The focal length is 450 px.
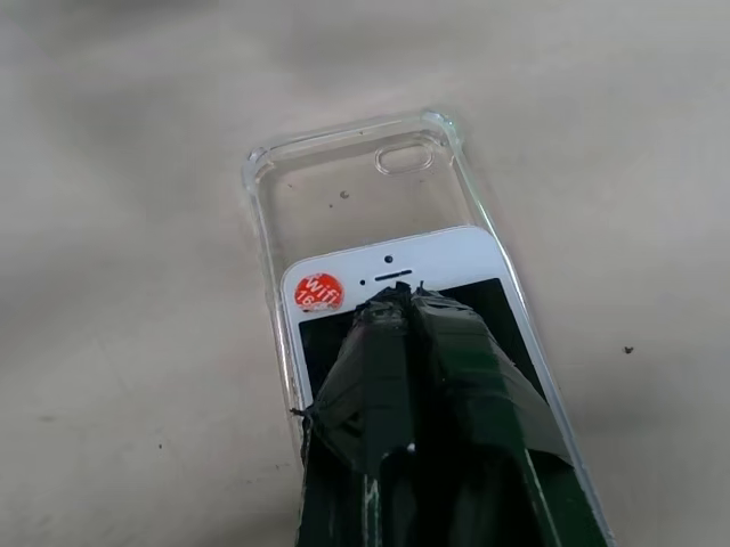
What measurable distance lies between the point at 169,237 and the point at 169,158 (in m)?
0.022

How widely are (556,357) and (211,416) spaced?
0.267ft

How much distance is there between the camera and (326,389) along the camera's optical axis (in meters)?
0.069

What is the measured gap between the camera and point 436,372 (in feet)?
0.213

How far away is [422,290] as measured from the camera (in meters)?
0.105

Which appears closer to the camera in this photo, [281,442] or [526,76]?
[281,442]

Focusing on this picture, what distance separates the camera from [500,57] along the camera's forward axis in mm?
133

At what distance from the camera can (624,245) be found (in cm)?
11.7

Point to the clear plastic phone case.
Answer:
(355, 188)

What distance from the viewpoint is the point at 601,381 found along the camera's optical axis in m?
0.106

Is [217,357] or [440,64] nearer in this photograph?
[217,357]

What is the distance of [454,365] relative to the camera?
0.210ft

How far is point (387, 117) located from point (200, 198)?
0.056 meters

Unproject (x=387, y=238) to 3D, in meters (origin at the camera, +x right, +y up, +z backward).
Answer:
(0.007, 0.009, -0.119)

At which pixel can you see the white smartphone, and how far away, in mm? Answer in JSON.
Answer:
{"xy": [445, 258], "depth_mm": 109}

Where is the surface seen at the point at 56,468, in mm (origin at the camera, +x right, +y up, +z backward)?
(-65, -43, -96)

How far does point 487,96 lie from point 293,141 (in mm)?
57

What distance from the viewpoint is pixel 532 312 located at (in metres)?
0.111
